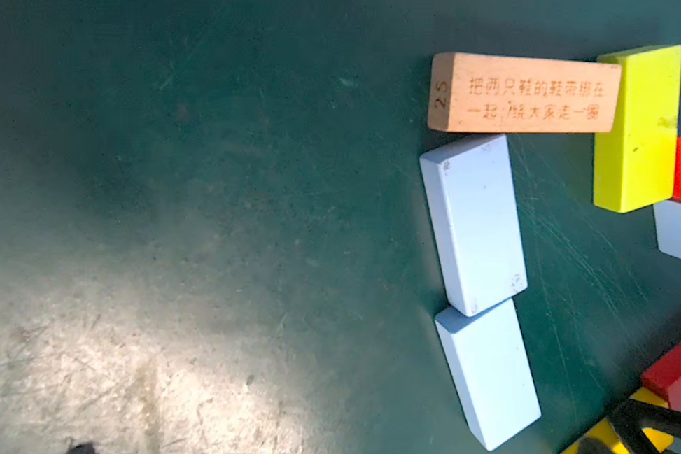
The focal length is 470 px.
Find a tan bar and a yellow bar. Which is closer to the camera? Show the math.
Tan bar: pixel (490, 93), depth ≈ 16.1 cm
Yellow bar: pixel (635, 152), depth ≈ 18.8 cm
Compare the depths: 16.1 < 18.8
Answer: tan bar
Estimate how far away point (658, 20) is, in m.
0.197
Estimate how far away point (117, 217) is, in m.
0.144
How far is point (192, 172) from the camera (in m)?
0.148
